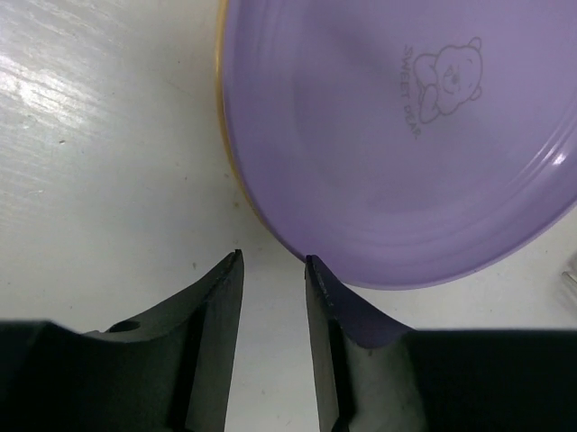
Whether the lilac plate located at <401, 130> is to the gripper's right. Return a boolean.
True
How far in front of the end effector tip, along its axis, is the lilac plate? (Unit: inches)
2.1 in
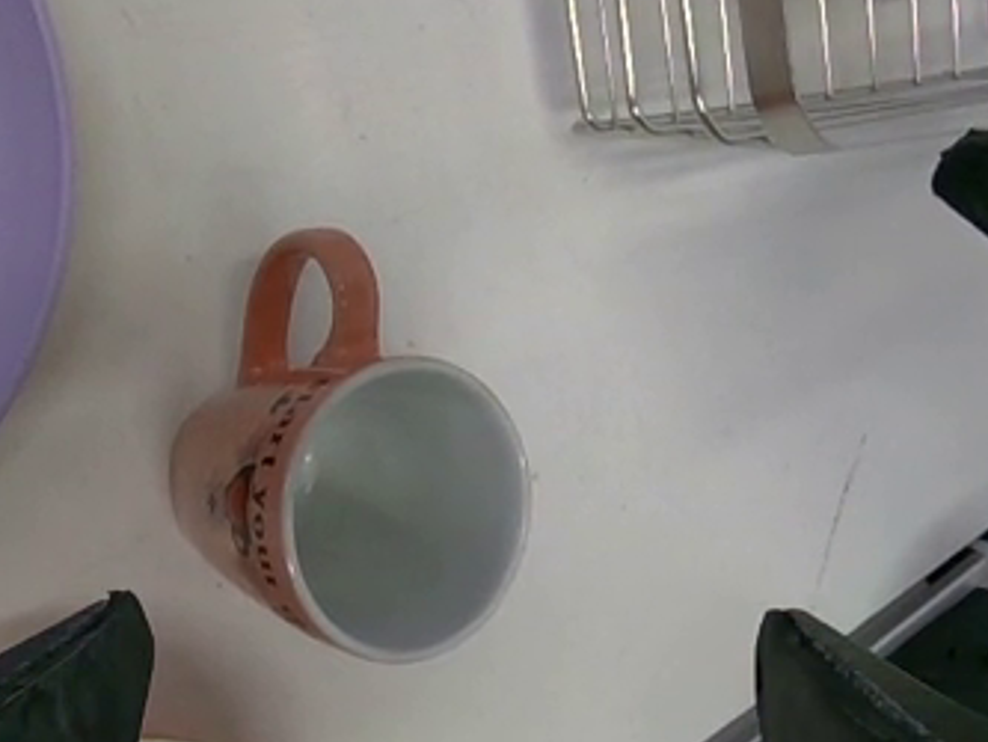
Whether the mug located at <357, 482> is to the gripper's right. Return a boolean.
False
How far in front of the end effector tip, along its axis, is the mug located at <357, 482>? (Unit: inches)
5.1 in
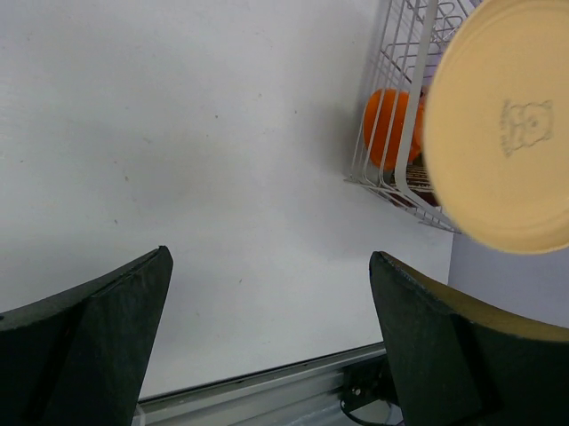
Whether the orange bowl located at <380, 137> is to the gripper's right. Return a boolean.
True
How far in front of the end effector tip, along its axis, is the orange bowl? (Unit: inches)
11.6 in
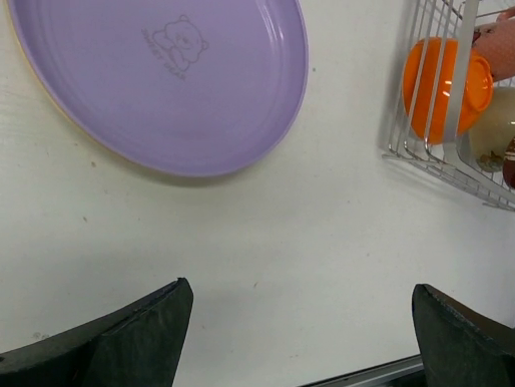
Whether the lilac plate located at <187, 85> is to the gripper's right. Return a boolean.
False
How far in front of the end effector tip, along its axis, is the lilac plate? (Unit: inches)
8.0 in
